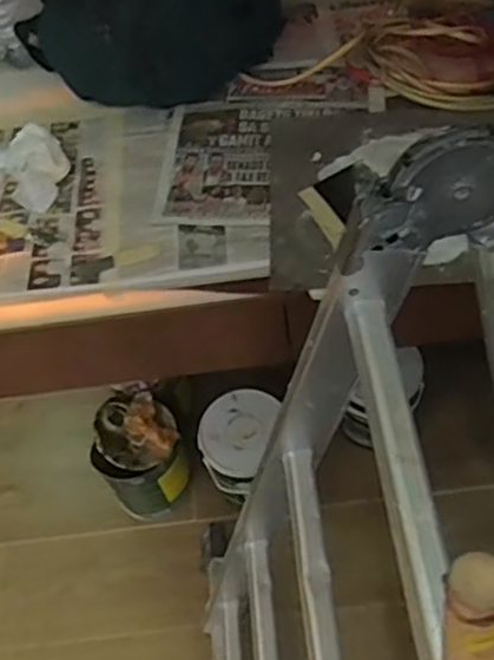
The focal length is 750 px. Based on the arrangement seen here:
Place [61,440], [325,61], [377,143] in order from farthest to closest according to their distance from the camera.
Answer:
[61,440]
[325,61]
[377,143]

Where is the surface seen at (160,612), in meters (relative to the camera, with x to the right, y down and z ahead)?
(-0.166, 0.543, 1.480)

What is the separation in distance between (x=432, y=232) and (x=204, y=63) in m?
0.620

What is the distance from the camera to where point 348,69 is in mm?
1064

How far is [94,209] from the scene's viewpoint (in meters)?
0.953

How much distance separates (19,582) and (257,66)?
1133 mm

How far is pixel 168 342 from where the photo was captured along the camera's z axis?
105.1cm

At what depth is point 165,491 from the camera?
5.019 feet

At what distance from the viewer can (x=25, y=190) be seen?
959 mm

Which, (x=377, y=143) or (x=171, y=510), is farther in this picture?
(x=171, y=510)

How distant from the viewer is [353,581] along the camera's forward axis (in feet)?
5.046

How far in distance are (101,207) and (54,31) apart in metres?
0.286

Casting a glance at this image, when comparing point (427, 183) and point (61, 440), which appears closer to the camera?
point (427, 183)

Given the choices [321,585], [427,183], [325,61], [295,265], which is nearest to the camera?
[427,183]

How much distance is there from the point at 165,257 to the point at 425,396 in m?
0.785

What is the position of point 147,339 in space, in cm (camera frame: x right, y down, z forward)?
(-13.8, 1.2, 104.8)

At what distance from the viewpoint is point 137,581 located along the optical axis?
4.990ft

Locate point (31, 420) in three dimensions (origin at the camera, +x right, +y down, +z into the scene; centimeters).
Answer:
(-47.8, 19.9, 168.1)

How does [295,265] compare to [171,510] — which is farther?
[171,510]

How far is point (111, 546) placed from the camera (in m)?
1.568

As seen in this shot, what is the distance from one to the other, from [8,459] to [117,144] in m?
0.936

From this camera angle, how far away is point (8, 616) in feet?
5.020

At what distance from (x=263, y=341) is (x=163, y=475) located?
560mm
